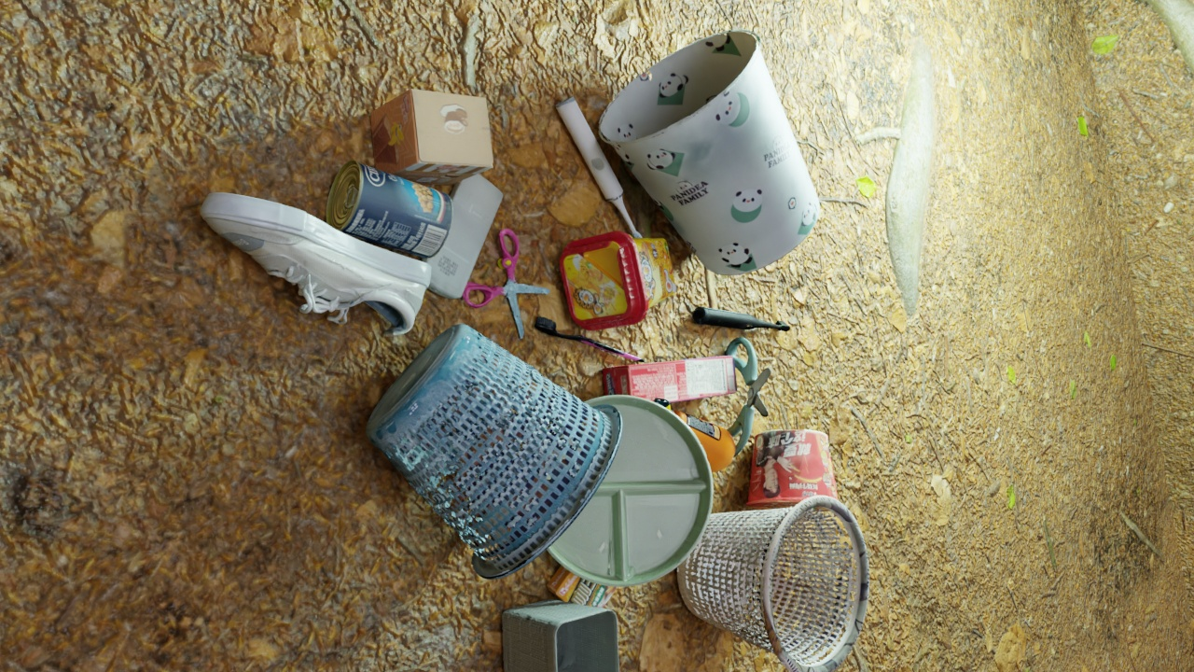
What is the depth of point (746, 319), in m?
1.28
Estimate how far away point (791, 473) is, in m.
1.21
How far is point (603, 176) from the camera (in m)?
1.11
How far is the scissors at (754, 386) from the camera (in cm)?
122.8
